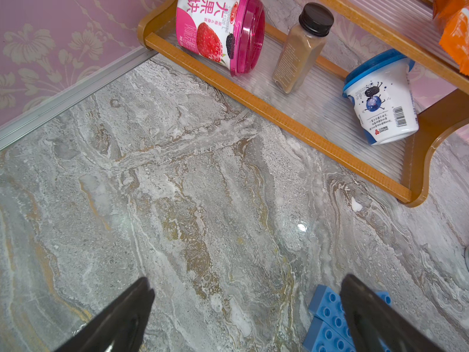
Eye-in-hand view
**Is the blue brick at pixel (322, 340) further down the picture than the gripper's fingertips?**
yes

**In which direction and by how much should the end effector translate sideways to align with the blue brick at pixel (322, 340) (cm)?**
8.1 cm right

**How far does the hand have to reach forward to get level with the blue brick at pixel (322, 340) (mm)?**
50 mm

